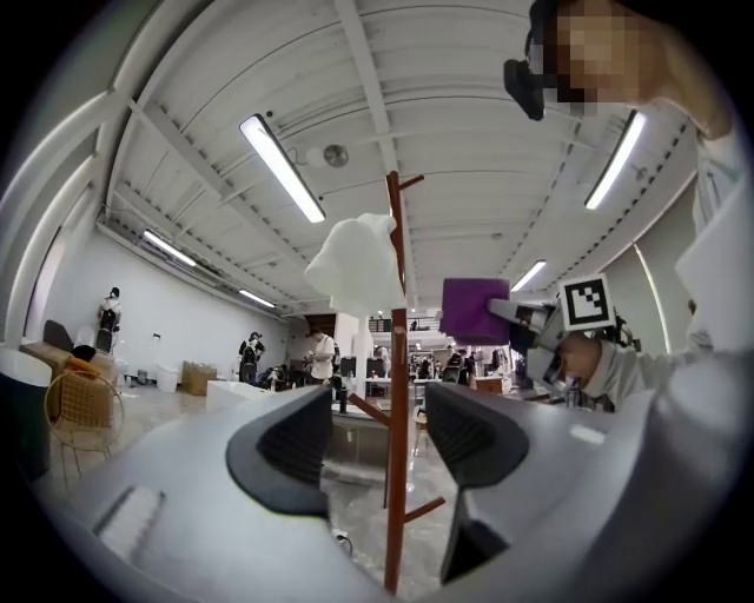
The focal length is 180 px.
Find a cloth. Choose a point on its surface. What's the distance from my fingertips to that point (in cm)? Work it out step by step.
Where the fingertips would meet: pixel (391, 381), depth ≈ 11.0 cm
Cloth: pixel (355, 269), depth ≈ 33.4 cm
Ahead = object depth - fingertip depth = 33.4 - 11.0 = 22.4 cm
Right of the fingertips ≈ -5.5 cm
Down from the fingertips ≈ -11.2 cm
Total distance = √(ahead² + right² + down²) = √(22.4² + (-5.5)² + (-11.2)²) = 25.6 cm
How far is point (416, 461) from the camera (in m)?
1.580
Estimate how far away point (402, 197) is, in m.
1.799
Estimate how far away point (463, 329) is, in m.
0.296
